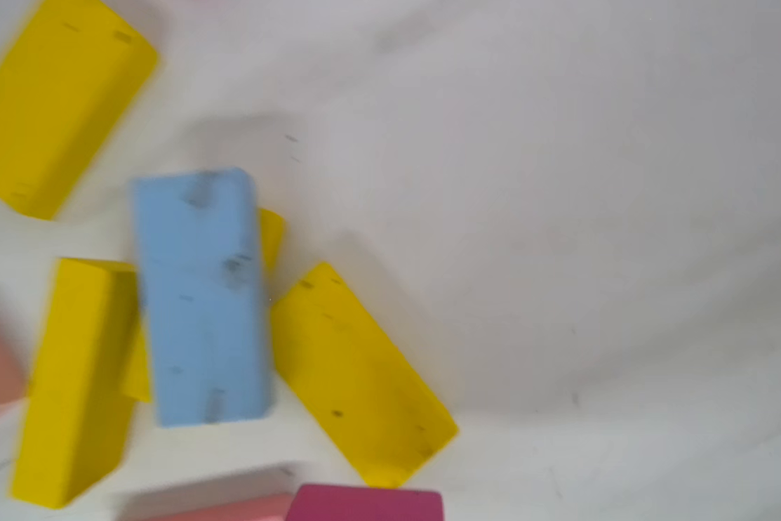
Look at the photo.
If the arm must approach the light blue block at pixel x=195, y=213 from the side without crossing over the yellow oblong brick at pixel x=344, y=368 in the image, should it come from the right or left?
left

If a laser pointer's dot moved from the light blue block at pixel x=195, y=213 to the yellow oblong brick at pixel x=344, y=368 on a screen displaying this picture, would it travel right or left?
right

